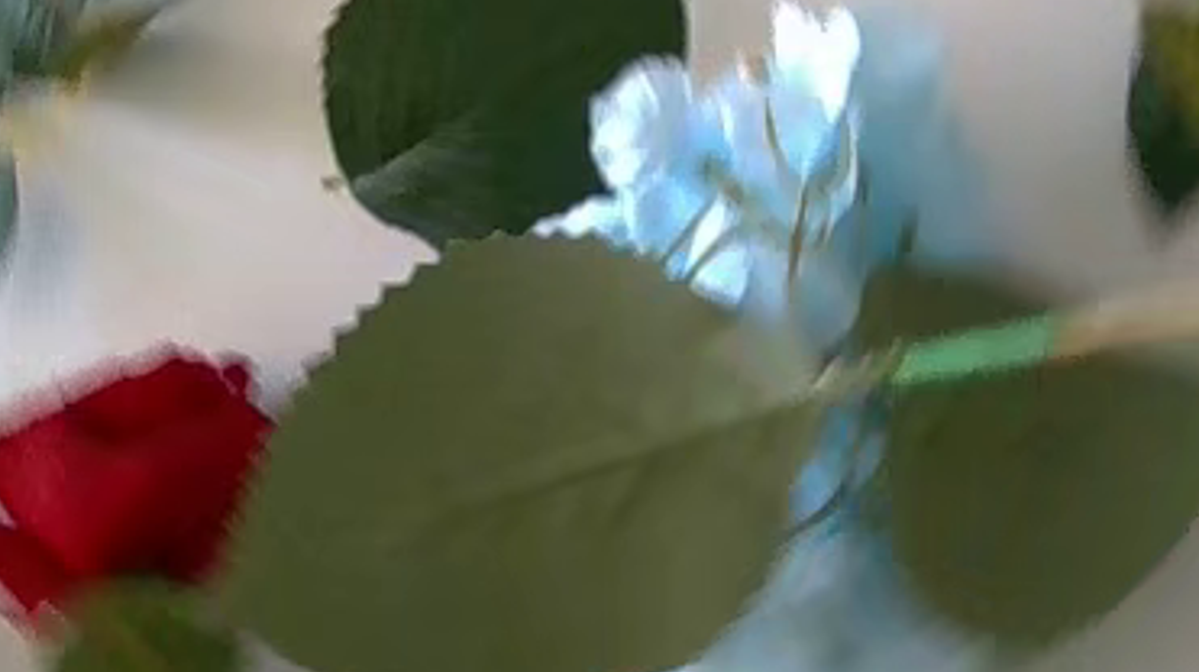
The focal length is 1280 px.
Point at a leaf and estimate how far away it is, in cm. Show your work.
Position in the image: (502, 473)
Edges: (292, 400), (770, 560)
Span in the image = √((770 − 292)² + (560 − 400)²) = 504 px
Real span ≈ 9.1 cm
Depth = focal length × real span / span in the image = 1280 × 9.1 / 504 = 23.1 cm
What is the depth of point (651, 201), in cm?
27.5
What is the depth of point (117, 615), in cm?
27.9
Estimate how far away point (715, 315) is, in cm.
22.8
